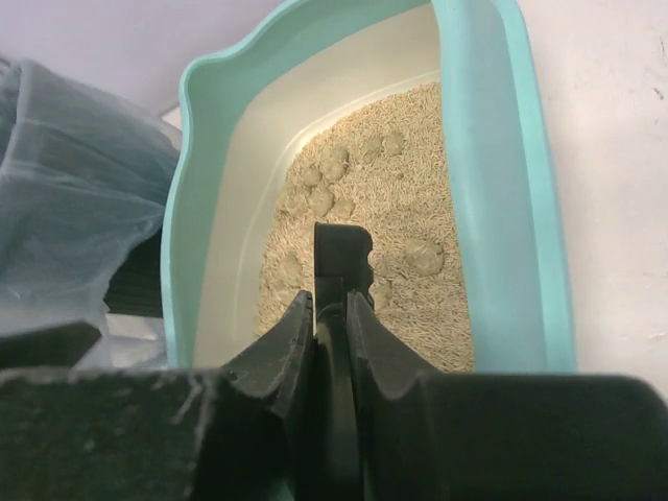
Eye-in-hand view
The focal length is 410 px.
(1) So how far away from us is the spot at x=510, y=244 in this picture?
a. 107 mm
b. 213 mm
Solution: b. 213 mm
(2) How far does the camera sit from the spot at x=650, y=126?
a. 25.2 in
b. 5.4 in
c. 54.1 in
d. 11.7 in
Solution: d. 11.7 in
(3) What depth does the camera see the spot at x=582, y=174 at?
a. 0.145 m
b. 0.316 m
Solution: b. 0.316 m
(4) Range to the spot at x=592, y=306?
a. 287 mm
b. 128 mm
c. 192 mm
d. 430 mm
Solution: a. 287 mm
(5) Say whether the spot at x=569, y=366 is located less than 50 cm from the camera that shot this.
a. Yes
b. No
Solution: a. Yes
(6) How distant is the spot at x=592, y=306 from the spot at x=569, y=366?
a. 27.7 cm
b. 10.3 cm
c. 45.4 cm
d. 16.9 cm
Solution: b. 10.3 cm
